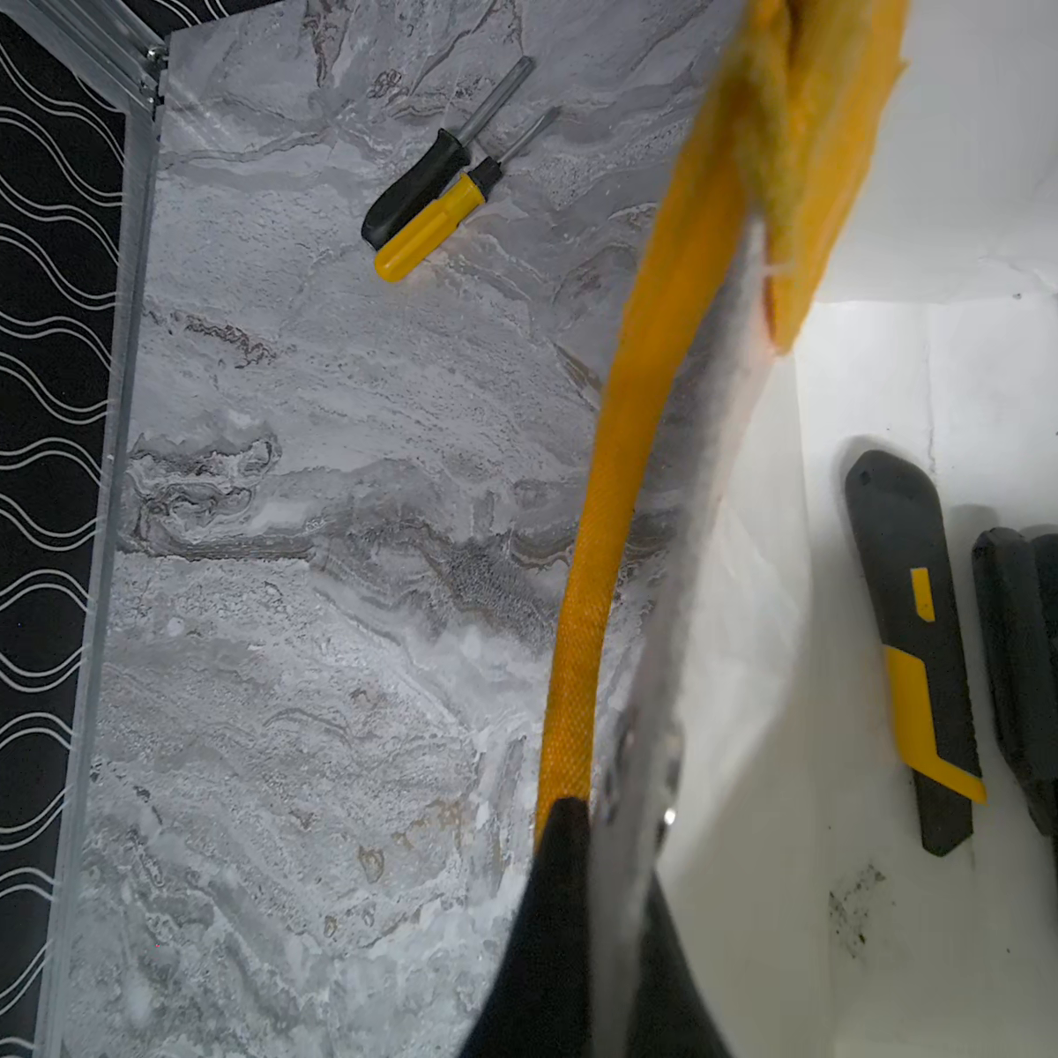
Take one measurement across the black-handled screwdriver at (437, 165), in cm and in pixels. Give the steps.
True span ≈ 14.6 cm
Edge pixels: (368, 241), (533, 60)
Apparent span = √((533 − 368)² + (241 − 60)²) = 245 px
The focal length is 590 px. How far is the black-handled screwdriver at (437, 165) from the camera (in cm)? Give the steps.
Distance = focal length × true span ÷ apparent span = 590 × 14.6 ÷ 245 = 35.2 cm
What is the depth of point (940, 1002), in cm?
23.5
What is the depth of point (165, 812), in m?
0.33
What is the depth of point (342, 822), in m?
0.30
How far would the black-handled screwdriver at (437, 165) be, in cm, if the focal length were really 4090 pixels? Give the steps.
Distance = focal length × true span ÷ apparent span = 4090 × 14.6 ÷ 245 = 243.7 cm
